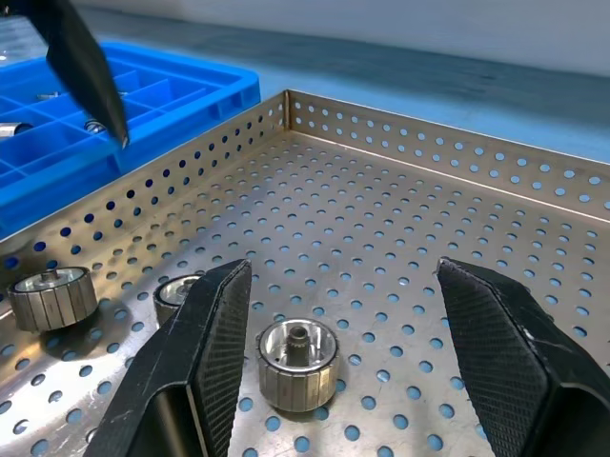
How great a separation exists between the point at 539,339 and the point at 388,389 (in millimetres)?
113

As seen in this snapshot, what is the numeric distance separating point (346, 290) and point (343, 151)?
15.5 cm

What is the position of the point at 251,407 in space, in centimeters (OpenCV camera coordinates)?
(-2.1, 7.7, 16.2)

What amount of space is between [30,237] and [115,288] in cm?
5.1

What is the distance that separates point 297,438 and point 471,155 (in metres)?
0.229

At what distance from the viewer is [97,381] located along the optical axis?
173mm

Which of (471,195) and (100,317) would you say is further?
(471,195)

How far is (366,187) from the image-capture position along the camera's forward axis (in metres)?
0.284

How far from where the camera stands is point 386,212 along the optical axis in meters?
0.259

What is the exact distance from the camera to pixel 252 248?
0.237 meters

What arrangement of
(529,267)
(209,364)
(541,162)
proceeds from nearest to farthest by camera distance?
1. (209,364)
2. (529,267)
3. (541,162)

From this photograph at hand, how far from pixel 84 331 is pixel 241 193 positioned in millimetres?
138

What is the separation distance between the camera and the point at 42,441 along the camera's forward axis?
0.505 ft

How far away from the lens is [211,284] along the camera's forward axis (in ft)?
0.265

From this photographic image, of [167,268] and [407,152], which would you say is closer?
[167,268]

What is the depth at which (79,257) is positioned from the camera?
0.756ft

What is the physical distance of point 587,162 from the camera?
0.247 m

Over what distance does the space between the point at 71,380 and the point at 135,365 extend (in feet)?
0.474

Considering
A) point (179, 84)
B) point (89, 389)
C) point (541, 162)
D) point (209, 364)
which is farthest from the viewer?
point (179, 84)

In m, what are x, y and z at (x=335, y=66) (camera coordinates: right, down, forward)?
(0.046, -0.210, 0.486)

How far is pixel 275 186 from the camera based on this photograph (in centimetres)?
28.8

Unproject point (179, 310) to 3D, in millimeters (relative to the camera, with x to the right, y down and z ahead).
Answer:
(-23, 16, 73)
